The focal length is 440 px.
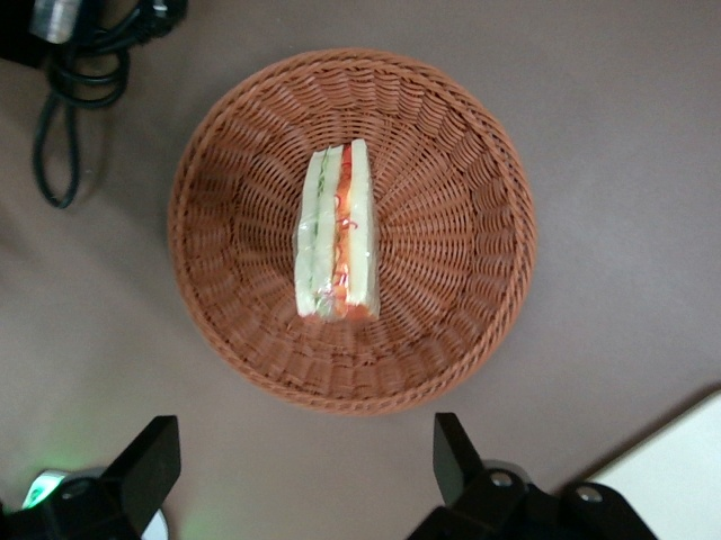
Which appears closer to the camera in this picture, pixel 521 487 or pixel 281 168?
pixel 521 487

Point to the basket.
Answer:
[473,147]

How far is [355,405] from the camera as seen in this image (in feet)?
1.235

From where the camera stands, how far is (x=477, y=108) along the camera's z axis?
1.024ft

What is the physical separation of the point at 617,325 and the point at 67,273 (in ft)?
1.743

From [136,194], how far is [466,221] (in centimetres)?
30.5

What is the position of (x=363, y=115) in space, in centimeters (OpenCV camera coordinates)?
(0.0, -13.3, 36.0)

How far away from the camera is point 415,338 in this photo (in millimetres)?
402

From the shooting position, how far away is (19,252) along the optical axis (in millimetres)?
435

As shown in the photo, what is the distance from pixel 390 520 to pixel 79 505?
436mm

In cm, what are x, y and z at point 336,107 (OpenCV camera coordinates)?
(-2.2, -13.9, 35.9)

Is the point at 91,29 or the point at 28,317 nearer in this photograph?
the point at 91,29

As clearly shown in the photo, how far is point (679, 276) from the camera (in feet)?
1.238

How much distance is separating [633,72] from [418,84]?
17.8 cm

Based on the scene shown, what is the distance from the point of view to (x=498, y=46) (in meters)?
0.350

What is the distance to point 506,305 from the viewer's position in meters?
0.337

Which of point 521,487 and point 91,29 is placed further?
point 91,29

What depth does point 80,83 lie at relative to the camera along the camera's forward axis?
1.229 feet
